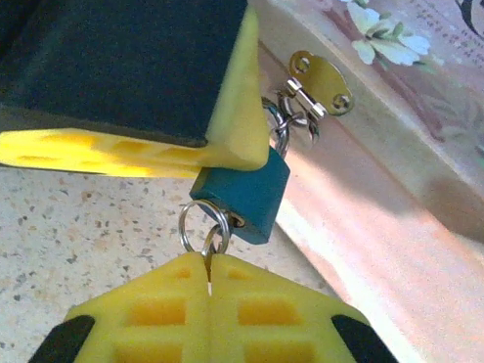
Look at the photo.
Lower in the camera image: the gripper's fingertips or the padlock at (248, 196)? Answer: The gripper's fingertips.
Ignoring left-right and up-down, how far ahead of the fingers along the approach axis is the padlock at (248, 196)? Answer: 0.9 cm.
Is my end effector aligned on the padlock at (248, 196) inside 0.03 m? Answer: Yep.
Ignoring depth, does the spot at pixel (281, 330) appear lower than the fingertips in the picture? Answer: Yep.
